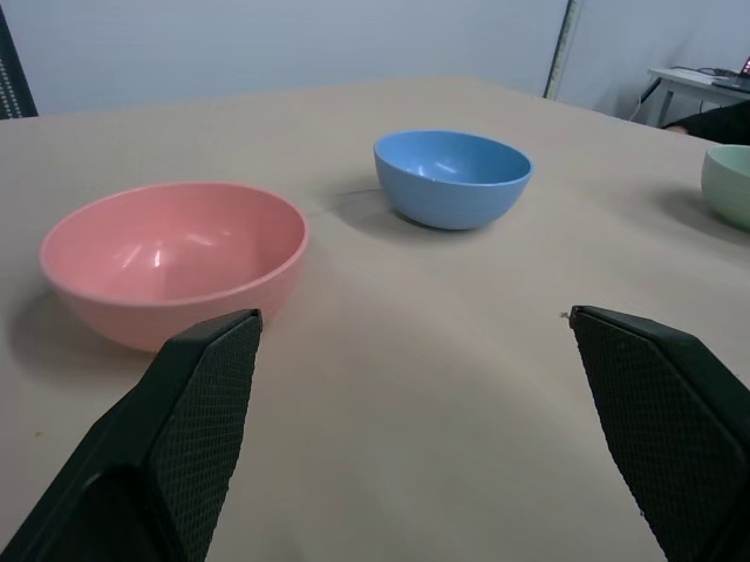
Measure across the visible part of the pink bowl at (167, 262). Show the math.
True size ≈ 12.8 cm
Edges: (59, 295), (305, 222)
Apparent size = sqrt((305 - 59)^2 + (295 - 222)^2) = 257 px
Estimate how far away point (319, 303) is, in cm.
27.6
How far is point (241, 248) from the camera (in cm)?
29.6
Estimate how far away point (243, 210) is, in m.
0.301
